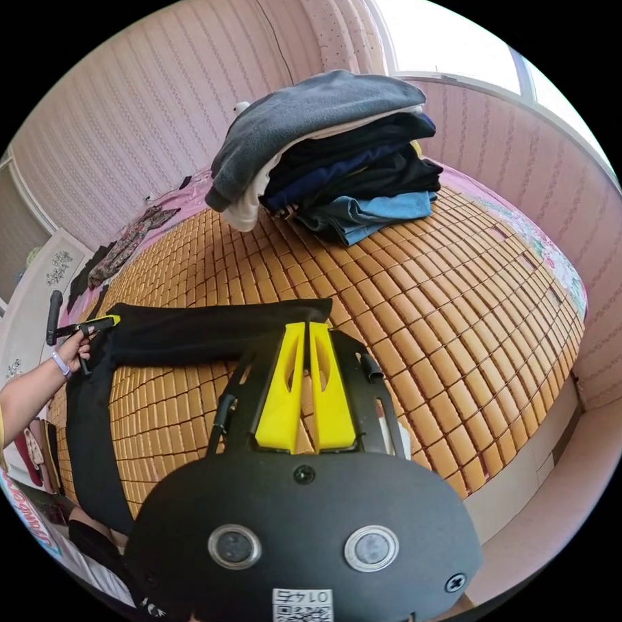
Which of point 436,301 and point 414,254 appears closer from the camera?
point 436,301

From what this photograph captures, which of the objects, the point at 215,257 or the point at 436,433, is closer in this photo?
the point at 436,433

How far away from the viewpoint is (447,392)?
0.142 m

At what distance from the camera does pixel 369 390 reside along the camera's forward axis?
0.071 m

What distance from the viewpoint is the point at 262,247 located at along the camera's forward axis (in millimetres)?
308

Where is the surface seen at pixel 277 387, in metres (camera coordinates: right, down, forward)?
(-0.013, 0.031, 0.073)

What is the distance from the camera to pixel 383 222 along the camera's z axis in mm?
262

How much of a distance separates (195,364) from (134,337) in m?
0.176

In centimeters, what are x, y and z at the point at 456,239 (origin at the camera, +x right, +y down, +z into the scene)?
(22.0, -11.1, 23.3)

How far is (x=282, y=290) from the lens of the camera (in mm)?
244

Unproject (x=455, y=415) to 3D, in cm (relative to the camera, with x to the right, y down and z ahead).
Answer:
(13.1, 9.1, 12.8)

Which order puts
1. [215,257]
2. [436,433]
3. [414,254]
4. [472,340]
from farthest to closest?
[215,257]
[414,254]
[472,340]
[436,433]

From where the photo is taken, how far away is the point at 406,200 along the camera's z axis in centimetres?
26.1

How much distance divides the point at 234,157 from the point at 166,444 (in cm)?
32.7

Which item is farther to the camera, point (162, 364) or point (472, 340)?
point (162, 364)

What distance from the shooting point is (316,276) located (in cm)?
24.5

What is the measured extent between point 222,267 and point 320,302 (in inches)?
7.68

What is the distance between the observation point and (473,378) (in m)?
0.139

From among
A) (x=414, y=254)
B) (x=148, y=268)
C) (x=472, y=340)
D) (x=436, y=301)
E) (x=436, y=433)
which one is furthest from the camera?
(x=148, y=268)

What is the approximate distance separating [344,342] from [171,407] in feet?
0.794

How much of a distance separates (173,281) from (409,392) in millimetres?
429

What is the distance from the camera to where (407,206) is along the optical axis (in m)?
0.258

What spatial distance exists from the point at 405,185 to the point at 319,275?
201 millimetres
